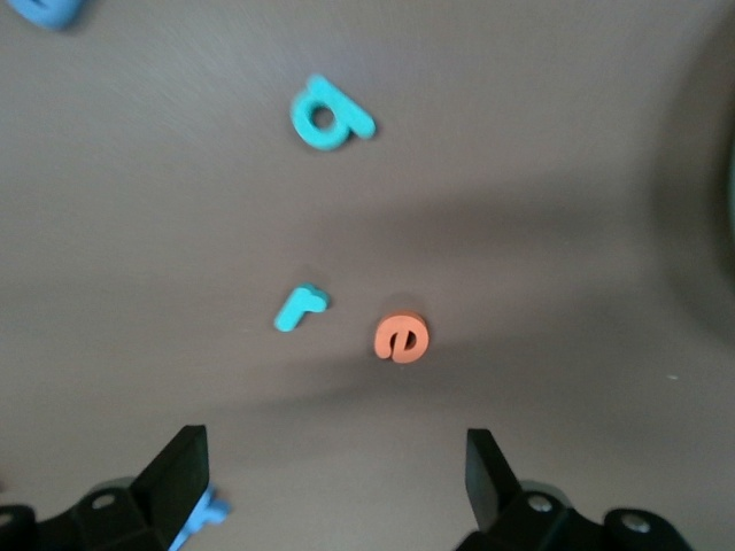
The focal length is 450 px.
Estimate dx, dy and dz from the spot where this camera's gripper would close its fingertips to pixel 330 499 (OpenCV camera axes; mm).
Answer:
(-12, 66, 86)

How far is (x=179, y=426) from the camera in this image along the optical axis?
240 millimetres

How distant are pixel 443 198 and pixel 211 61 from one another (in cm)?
11.5

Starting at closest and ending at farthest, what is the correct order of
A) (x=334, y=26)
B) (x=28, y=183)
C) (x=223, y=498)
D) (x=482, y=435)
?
(x=482, y=435)
(x=334, y=26)
(x=28, y=183)
(x=223, y=498)

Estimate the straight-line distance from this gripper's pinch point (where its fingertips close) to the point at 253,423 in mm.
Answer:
92

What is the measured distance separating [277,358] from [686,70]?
0.222 m

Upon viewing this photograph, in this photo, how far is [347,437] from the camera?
0.238 metres

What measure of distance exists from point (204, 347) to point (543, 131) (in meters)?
0.190

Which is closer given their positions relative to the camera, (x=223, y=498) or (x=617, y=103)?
(x=617, y=103)

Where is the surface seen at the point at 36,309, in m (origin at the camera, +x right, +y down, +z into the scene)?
(-0.169, 0.016, 0.223)

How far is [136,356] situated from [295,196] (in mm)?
120

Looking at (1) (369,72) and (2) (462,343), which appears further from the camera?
(2) (462,343)

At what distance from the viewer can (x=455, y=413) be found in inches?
9.09

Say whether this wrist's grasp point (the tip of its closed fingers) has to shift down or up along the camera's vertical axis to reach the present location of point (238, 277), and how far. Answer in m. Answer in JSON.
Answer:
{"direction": "up", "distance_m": 0.060}

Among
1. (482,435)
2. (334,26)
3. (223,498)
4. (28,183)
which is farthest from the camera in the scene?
(223,498)

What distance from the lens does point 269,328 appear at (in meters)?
0.221

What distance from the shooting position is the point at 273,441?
0.789 feet

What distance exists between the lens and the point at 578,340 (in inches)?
8.52

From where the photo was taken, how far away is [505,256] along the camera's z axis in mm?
206

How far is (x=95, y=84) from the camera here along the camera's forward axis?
191 millimetres

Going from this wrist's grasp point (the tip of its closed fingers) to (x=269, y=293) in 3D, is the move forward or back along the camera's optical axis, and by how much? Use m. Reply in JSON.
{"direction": "forward", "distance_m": 0.052}

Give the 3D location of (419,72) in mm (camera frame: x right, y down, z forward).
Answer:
(21, -86, 185)

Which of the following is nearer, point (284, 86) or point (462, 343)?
point (284, 86)

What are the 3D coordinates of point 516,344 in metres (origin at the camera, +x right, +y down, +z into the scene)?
(0.072, 0.033, 0.218)

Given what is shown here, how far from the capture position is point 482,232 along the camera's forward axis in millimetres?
203

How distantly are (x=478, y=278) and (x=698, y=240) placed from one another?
0.326 feet

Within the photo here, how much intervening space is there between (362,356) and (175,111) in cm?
14.2
